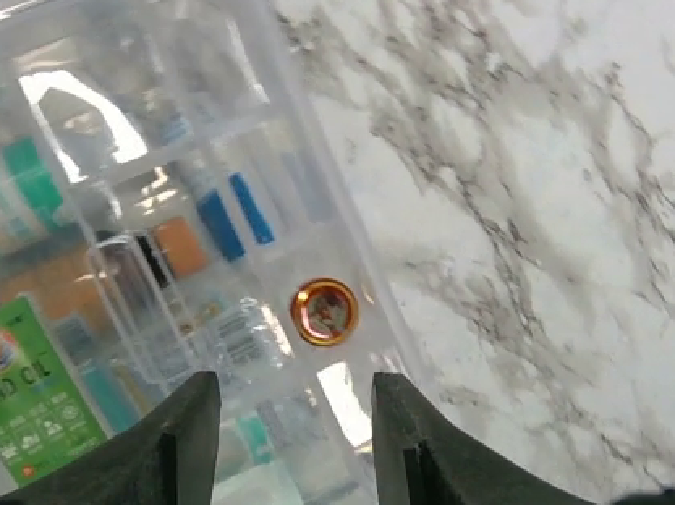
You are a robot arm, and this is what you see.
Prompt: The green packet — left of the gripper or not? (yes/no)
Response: yes

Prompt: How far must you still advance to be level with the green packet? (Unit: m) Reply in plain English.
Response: 0.033 m or so.

